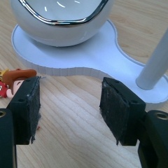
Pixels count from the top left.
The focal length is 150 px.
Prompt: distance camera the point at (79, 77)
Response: about 20.6 centimeters

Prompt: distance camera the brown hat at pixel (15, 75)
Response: about 15.9 centimeters

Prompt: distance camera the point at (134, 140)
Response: about 8.2 centimeters

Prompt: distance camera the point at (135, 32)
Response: about 27.7 centimeters

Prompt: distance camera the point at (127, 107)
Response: about 7.7 centimeters

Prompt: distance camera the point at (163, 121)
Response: about 7.0 centimeters

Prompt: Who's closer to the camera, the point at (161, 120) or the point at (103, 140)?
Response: the point at (161, 120)

